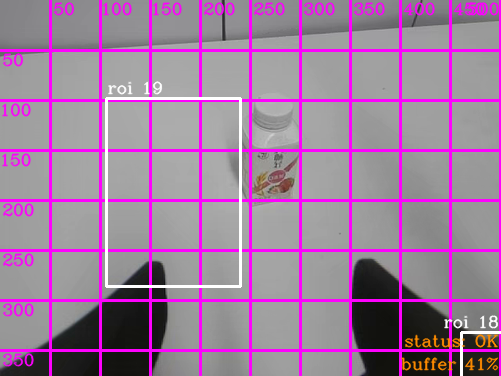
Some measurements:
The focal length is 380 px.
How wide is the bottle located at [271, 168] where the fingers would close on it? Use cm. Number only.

5.7

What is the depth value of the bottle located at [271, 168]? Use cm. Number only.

36.5

